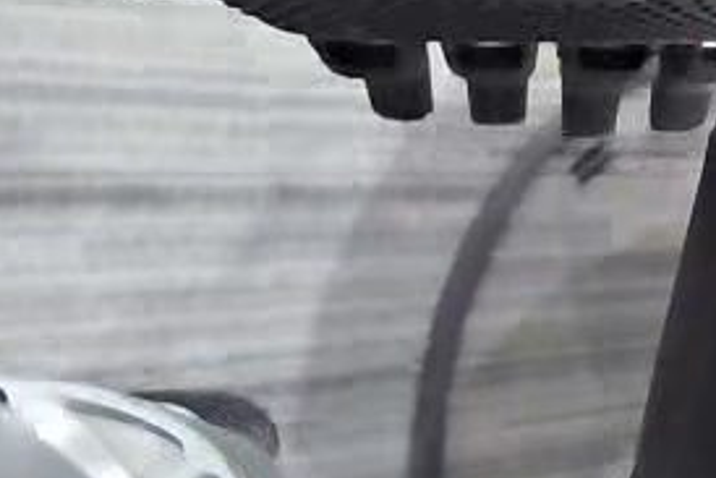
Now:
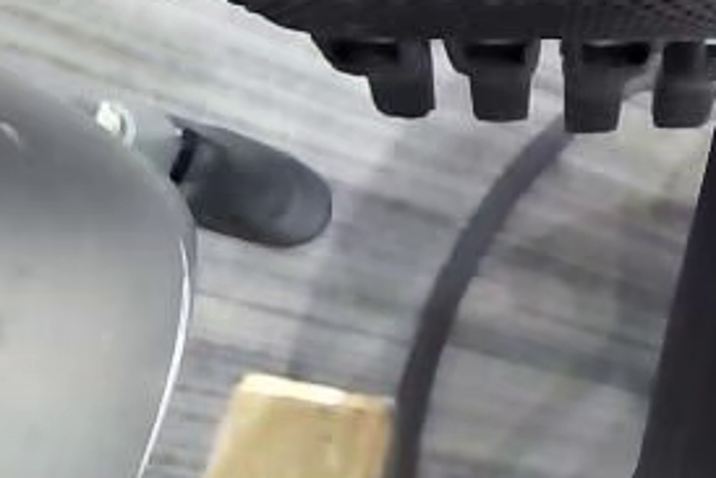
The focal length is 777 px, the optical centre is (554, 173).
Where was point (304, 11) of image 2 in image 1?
on the gripper
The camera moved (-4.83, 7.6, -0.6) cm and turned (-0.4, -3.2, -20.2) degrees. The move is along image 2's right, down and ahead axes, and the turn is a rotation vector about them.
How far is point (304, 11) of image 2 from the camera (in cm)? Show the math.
Match in image 1: it moves with the camera, so can't triangulate
Depth by eye: about 8.3 cm
